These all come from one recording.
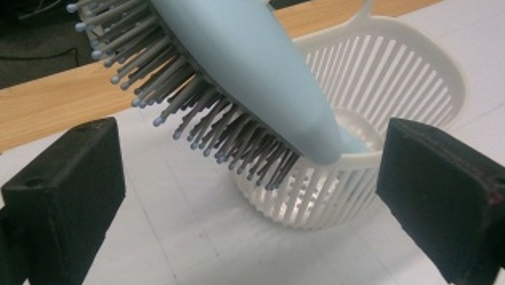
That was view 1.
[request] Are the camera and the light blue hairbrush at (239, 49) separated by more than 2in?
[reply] yep
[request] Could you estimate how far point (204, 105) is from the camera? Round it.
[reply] 4in
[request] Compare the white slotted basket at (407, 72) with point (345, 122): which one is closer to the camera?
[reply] the white slotted basket at (407, 72)
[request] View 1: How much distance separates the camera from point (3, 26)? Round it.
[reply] 56in
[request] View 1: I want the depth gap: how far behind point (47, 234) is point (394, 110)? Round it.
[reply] 8in
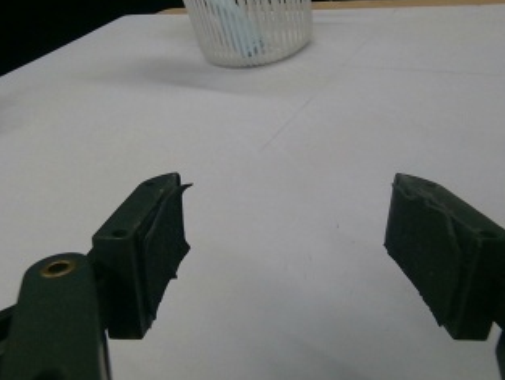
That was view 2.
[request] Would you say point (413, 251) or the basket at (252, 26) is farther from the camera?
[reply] the basket at (252, 26)
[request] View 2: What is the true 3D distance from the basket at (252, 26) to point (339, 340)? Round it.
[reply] 11in
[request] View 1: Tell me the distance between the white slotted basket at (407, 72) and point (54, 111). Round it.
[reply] 12in
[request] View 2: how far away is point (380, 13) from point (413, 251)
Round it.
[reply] 15in
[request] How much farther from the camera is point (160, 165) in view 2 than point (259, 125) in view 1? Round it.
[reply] 5in
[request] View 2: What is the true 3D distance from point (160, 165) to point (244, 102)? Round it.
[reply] 4in
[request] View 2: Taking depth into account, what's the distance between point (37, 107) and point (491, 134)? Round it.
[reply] 17in
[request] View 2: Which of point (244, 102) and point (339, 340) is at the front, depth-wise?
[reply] point (339, 340)
